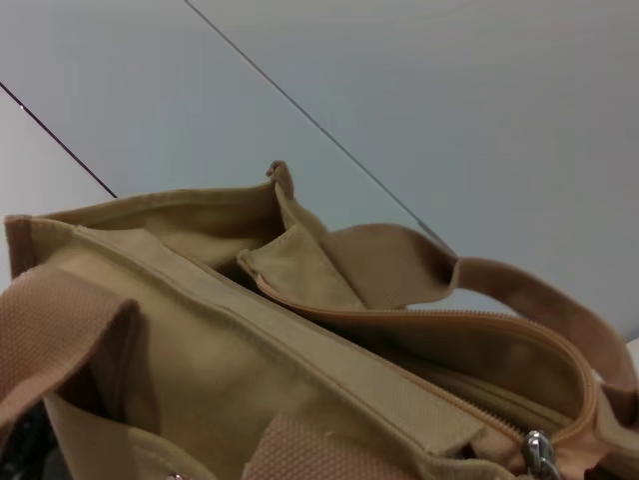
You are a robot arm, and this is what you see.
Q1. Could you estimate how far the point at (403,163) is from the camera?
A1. 601 mm

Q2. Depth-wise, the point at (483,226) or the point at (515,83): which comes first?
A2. The point at (515,83)

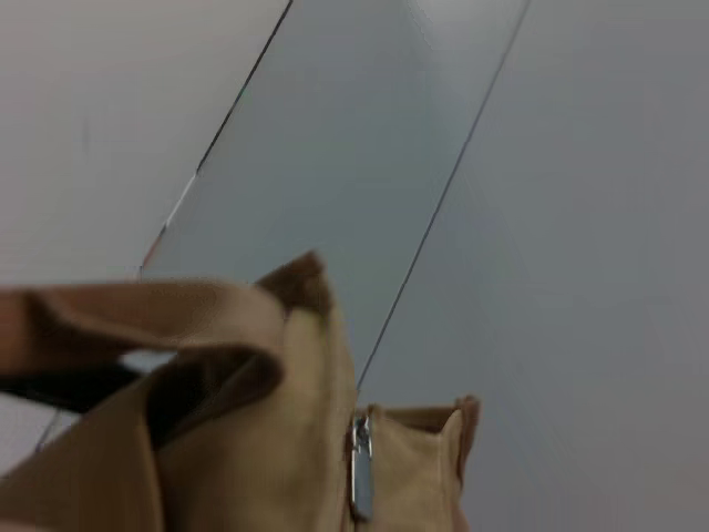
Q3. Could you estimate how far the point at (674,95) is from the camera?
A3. 647 mm

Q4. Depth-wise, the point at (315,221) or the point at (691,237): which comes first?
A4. The point at (691,237)

